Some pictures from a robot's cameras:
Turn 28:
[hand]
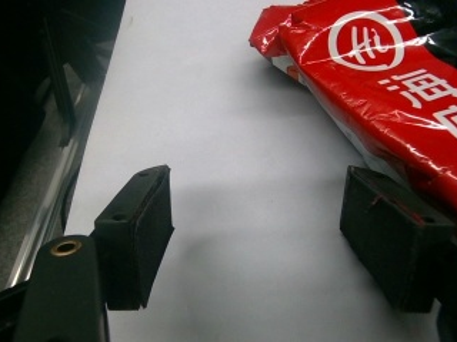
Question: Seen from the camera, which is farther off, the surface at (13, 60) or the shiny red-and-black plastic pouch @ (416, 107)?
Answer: the surface at (13, 60)

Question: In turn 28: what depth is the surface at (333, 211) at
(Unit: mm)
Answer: roughly 114 millimeters

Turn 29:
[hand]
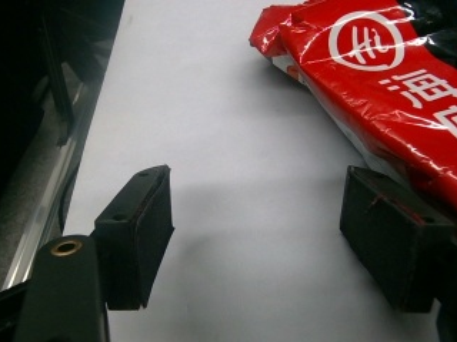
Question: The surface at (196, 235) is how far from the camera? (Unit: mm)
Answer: roughly 119 millimeters

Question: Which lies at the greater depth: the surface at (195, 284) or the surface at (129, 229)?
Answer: the surface at (195, 284)

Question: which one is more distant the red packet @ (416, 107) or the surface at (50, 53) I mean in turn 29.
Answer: the surface at (50, 53)

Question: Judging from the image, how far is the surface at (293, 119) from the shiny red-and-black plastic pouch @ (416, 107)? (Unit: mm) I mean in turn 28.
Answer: roughly 56 millimeters

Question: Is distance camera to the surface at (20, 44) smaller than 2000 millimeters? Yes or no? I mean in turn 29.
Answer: yes

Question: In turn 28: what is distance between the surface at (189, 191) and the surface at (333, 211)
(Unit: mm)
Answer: roughly 58 millimeters

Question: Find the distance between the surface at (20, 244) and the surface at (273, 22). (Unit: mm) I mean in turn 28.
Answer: roughly 1043 millimeters

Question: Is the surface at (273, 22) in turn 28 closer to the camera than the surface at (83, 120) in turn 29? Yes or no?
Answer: yes

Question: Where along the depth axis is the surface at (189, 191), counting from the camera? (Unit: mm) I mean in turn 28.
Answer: roughly 131 millimeters

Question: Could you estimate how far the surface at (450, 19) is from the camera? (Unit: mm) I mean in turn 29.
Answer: roughly 114 millimeters

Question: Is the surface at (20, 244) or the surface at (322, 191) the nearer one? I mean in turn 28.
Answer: the surface at (322, 191)

